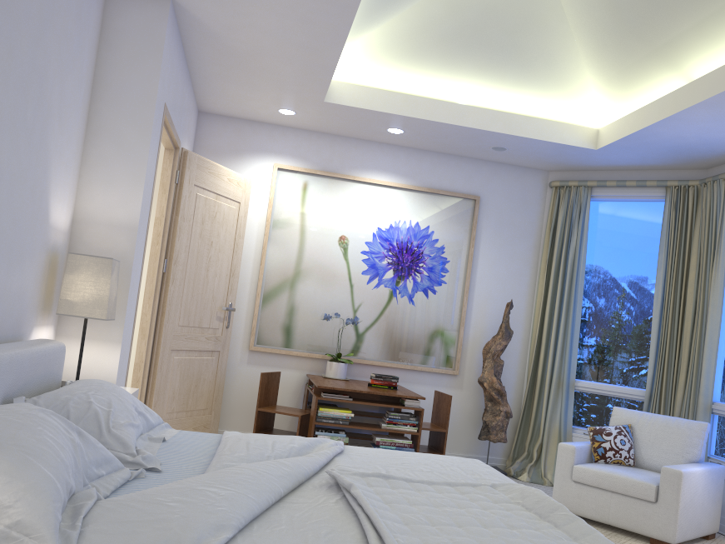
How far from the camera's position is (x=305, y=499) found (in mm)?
2076

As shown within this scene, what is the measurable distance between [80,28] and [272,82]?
1.67 m

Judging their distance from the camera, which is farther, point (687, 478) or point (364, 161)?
point (364, 161)

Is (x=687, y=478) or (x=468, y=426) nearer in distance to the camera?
(x=687, y=478)

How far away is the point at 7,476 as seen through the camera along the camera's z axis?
4.79 ft

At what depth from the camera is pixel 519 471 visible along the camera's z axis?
574cm

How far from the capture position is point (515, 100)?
17.4ft

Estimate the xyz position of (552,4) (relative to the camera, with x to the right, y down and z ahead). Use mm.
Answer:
(1190, -1673, 4662)

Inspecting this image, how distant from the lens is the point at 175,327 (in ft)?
16.0

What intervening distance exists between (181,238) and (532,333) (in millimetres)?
2914

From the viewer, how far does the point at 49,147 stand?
3.00m

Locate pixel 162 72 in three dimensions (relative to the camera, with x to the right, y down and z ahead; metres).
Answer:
(-0.99, -0.99, 3.70)

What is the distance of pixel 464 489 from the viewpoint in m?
2.33

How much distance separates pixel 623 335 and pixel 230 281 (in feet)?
9.98

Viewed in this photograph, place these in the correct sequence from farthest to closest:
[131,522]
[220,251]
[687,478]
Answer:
[220,251] > [687,478] > [131,522]

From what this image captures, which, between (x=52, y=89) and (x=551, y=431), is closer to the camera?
(x=52, y=89)

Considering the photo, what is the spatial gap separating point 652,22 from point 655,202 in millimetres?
1825

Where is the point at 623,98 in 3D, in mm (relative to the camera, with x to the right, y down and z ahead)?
(1778, -1180, 5048)

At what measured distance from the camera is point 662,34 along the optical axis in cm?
426

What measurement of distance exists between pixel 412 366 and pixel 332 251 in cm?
112

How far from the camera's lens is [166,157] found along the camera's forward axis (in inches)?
187

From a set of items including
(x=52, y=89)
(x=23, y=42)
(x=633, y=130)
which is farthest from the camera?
(x=633, y=130)

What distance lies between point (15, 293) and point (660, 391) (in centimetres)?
444
